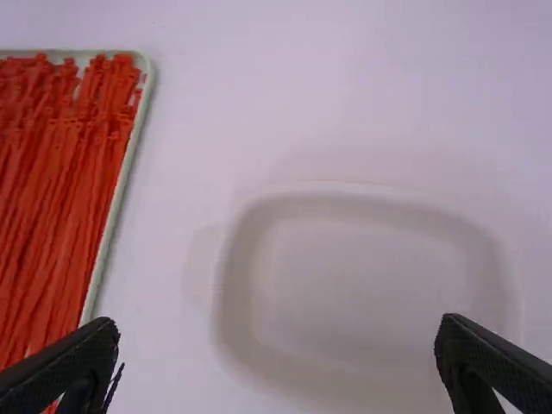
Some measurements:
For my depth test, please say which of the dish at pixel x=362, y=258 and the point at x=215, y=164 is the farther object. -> The point at x=215, y=164
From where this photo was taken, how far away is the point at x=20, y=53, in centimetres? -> Roughly 38.3 centimetres
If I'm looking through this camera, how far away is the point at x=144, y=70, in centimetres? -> Roughly 34.3 centimetres
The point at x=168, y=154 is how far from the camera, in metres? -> Roughly 0.319 metres
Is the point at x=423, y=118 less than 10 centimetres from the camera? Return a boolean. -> False
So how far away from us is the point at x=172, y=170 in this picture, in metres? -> Roughly 0.314 metres
